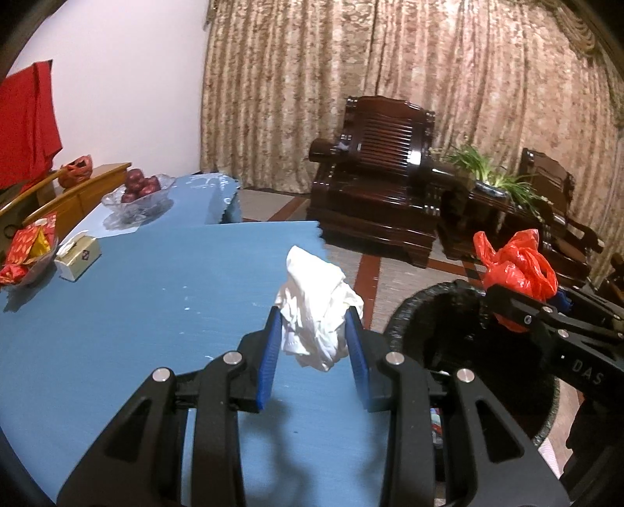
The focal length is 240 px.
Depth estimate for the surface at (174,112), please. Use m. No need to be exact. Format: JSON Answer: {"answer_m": 1.7}
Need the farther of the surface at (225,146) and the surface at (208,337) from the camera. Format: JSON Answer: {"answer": "surface at (225,146)"}
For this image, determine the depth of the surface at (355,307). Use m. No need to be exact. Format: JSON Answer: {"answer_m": 0.1}
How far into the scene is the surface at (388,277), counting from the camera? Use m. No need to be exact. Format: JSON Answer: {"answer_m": 1.3}
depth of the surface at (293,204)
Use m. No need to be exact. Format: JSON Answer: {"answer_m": 2.0}
